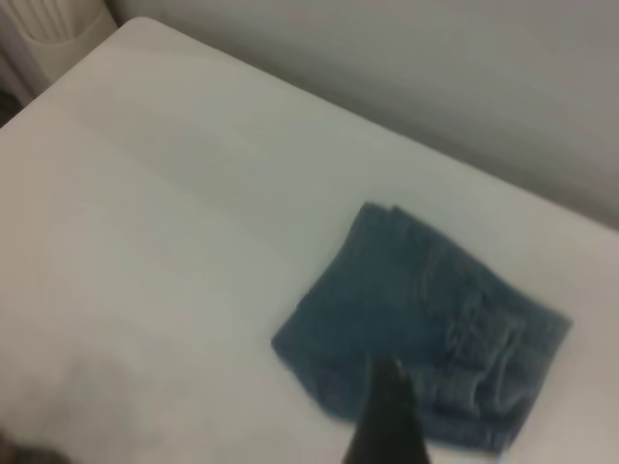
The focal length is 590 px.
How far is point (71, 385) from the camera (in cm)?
67.6
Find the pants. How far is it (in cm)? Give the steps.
Location: (416, 319)
Edge pixels: (318, 278), (526, 418)
Span in the image = sqrt((526 - 318)**2 + (418 - 278)**2) = 251 px
Actual span ~ 26.2 cm
Depth = focal length * actual span / span in the image = 590 * 26.2 / 251 = 61.6 cm
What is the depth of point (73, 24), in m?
1.005
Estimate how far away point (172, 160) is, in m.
0.830
